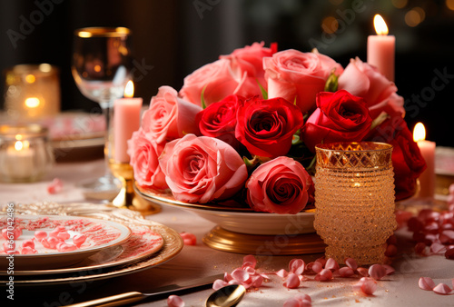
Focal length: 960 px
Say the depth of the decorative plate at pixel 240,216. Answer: 90.3 cm.
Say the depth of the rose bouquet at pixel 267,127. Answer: 89.6 cm.
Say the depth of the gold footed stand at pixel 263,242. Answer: 93.8 cm.
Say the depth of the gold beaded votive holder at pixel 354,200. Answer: 86.9 cm.
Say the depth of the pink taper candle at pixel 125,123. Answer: 113.5 cm.
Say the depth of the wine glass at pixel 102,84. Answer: 132.3 cm.
